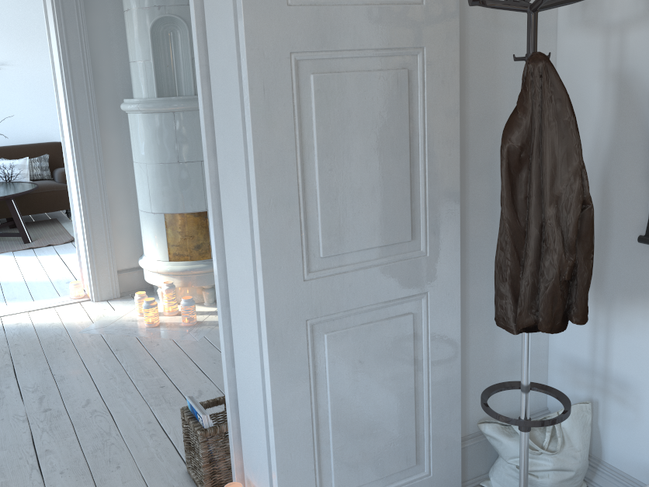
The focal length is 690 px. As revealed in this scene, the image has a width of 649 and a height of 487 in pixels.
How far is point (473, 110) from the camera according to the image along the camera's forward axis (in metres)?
2.16

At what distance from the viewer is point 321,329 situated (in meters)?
1.95

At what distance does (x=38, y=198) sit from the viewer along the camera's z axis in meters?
7.22

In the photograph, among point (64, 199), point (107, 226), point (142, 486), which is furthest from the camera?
point (64, 199)

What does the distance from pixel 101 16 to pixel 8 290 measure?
6.95ft

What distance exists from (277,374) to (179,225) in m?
2.59

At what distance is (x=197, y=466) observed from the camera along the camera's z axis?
248 cm

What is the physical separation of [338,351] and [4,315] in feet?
10.8

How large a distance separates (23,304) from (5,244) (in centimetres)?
218

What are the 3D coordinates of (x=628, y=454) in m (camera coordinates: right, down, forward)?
(1.00, 0.69, 2.29)

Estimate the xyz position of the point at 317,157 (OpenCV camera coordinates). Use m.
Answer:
(-0.02, -0.23, 1.83)

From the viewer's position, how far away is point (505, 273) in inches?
73.5

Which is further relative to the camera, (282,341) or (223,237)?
(223,237)

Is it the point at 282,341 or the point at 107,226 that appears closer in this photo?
the point at 282,341

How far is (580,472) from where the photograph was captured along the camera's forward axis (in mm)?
2290

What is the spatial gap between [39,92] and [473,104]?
7026 mm

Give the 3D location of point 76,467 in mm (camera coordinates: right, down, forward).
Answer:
(-959, 867, 2644)

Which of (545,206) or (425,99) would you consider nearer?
(545,206)

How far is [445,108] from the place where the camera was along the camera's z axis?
6.57ft

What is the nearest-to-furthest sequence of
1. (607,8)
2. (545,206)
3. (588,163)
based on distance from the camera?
(545,206)
(607,8)
(588,163)

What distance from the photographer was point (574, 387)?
245 cm

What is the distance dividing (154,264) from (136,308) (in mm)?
308

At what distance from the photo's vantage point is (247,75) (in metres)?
1.69
